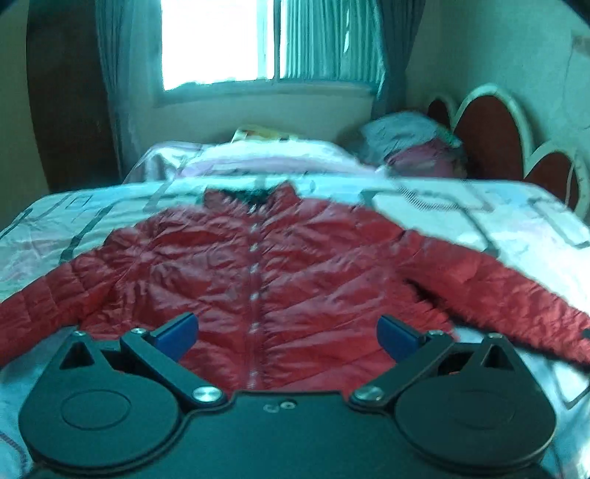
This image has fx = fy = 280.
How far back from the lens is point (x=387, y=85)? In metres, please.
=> 1.317 m.
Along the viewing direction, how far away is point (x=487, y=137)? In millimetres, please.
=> 1002 mm.
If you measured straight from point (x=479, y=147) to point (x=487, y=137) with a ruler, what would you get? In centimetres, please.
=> 7.4 cm.
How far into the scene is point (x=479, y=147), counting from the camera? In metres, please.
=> 1.066 m.
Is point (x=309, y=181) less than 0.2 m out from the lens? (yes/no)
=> No.
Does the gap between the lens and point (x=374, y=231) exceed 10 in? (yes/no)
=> Yes.
